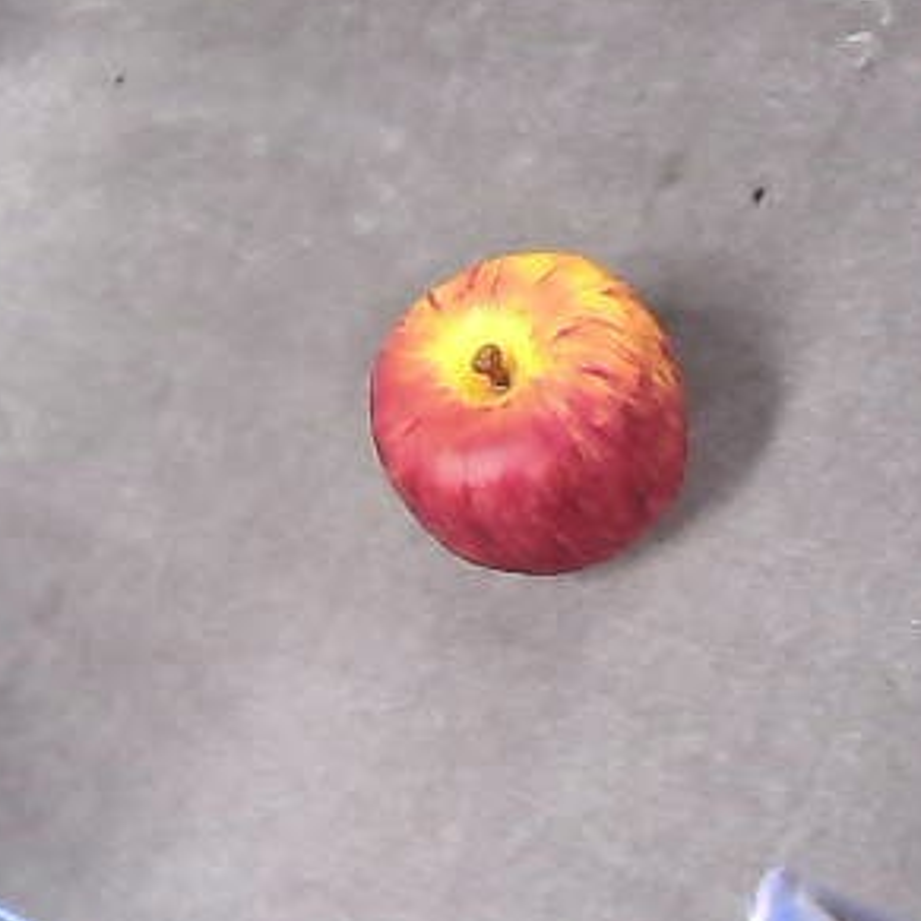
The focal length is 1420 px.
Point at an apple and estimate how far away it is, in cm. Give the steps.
Position in the image: (530, 419)
Endpoints: (459, 272), (602, 558)
Size in pixels = √((602 − 459)² + (558 − 272)²) = 320 px
Physical size ≈ 7.5 cm
Distance = focal length × physical size ÷ size in pixels = 1420 × 7.5 ÷ 320 = 33.3 cm
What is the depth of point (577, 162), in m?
0.399
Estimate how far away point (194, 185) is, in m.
0.451
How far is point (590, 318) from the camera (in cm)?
31.0
